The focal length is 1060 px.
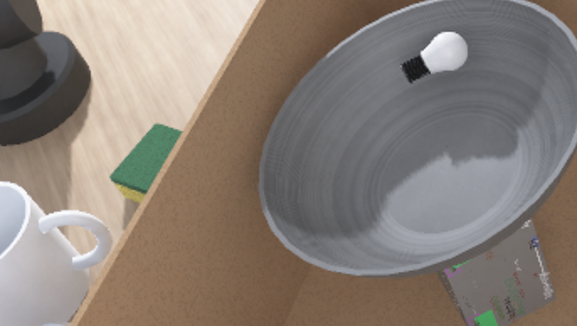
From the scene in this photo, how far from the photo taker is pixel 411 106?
635 millimetres

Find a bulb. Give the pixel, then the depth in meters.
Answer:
(438, 56), 0.606 meters

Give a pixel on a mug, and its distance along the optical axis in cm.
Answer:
(22, 273), 72.5 cm

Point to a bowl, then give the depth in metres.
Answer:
(426, 138), 0.621 metres

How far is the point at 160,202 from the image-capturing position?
56.9cm

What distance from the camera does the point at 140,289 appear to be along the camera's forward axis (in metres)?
0.560

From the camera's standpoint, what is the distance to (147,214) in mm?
560

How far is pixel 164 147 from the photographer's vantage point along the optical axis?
0.812 m

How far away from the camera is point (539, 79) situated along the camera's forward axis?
1.913ft
